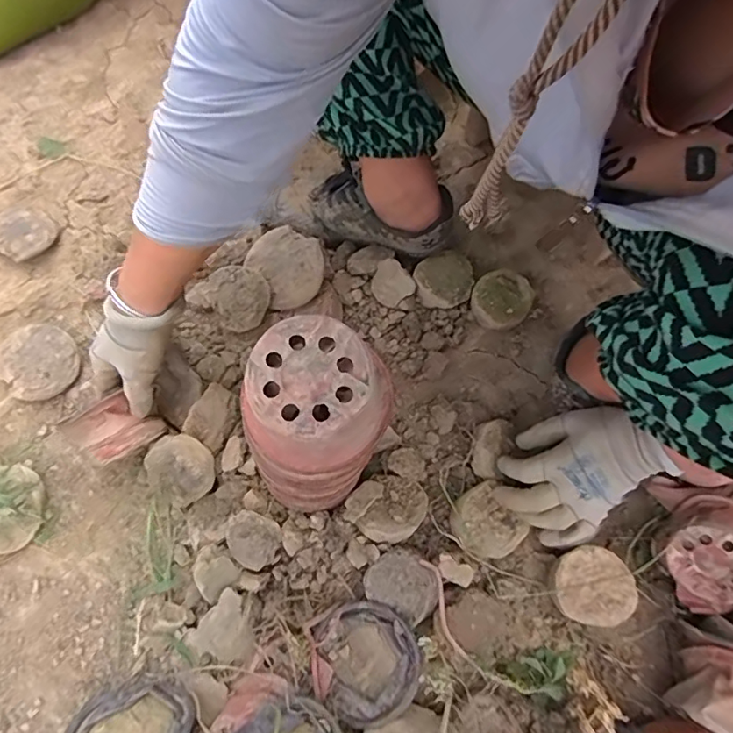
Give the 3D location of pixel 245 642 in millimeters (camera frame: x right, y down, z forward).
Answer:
(-112, 257, 479)

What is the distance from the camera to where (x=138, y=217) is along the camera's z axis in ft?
1.28

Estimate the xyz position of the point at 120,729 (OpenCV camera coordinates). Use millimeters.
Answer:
(-206, 304, 430)

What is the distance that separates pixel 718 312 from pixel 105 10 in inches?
37.53

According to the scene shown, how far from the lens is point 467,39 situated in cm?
24.7

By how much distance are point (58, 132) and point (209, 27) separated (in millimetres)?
550

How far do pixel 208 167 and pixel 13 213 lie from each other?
450 mm

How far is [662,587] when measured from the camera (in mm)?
513

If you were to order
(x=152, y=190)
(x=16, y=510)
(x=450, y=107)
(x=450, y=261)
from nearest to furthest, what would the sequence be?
(x=152, y=190) → (x=16, y=510) → (x=450, y=261) → (x=450, y=107)

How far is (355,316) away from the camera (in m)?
0.61

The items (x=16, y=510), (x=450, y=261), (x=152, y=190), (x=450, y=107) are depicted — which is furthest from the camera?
(x=450, y=107)

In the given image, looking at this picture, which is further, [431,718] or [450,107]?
[450,107]

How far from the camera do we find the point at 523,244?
664 millimetres

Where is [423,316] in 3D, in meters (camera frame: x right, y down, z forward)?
(0.068, -0.059, 0.608)

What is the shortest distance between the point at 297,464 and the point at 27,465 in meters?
0.38

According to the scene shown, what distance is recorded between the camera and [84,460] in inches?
21.78

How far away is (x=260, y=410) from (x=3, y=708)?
443 mm

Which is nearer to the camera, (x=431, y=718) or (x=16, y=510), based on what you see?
(x=431, y=718)

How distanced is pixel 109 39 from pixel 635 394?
88.8 centimetres

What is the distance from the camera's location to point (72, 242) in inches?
25.40

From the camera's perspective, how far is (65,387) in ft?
1.88

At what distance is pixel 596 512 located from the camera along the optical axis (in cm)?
47.5

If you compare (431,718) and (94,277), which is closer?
(431,718)
